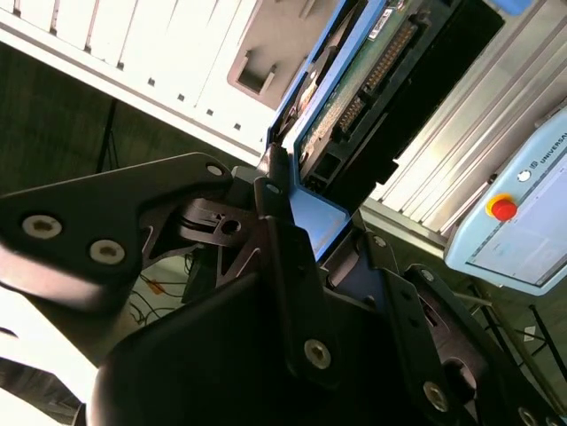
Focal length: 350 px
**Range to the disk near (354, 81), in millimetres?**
around 128 mm

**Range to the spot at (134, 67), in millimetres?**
around 428 mm

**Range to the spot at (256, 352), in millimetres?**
around 68 mm

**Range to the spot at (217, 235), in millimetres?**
around 111 mm

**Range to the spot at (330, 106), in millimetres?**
around 141 mm

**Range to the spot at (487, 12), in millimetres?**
around 103 mm

